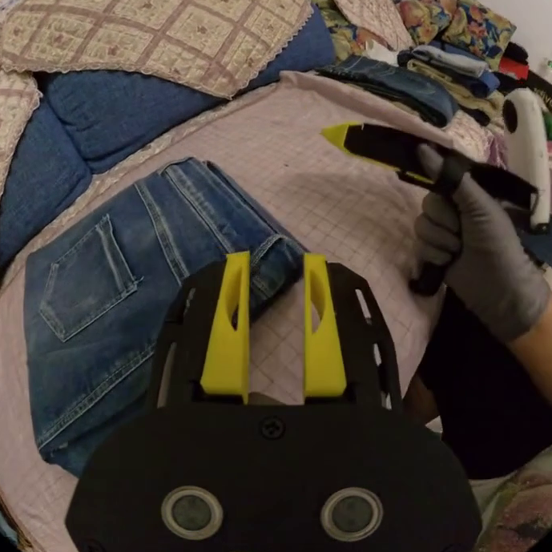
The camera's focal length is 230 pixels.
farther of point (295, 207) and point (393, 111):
point (393, 111)
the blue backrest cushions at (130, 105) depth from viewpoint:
0.42 meters
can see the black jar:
no
